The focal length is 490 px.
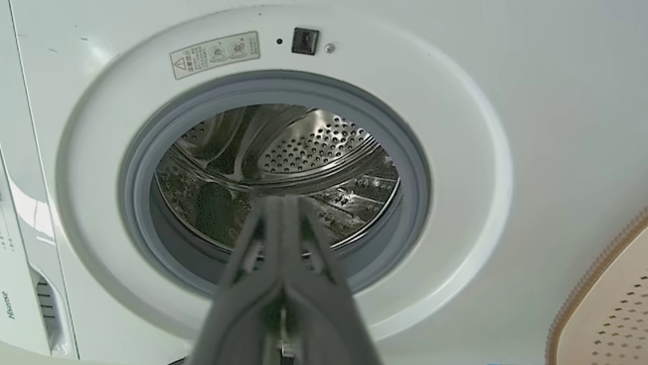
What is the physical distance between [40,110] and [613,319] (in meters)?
0.651

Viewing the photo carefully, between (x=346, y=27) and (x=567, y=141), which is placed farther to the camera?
(x=567, y=141)

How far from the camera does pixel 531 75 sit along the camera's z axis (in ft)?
1.481

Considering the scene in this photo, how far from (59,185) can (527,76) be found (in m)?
0.467

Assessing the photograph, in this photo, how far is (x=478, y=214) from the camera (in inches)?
22.36

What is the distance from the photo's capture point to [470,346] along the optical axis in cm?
69.9

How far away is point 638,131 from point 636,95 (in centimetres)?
4.2

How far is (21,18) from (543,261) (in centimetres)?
59.9

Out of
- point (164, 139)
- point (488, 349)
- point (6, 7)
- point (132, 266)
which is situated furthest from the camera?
point (488, 349)

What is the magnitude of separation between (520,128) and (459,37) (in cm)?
11.9

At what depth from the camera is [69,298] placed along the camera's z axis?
58.6 centimetres

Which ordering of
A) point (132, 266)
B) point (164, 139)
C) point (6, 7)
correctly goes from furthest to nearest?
point (132, 266) → point (164, 139) → point (6, 7)

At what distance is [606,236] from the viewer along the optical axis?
1.926 ft

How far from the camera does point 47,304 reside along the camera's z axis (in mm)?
592

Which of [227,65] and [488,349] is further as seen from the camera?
[488,349]

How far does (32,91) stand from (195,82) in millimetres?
147

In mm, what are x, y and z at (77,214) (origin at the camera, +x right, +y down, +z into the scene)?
(-276, 35, 517)

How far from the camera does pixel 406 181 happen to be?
1.743ft

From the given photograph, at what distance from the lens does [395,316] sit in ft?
2.195

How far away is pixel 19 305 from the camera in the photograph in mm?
593

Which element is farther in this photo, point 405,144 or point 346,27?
point 405,144

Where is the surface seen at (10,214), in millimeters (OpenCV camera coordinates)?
(-346, 35, 503)

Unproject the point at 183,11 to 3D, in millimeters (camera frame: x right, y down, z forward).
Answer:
(-115, -139, 384)
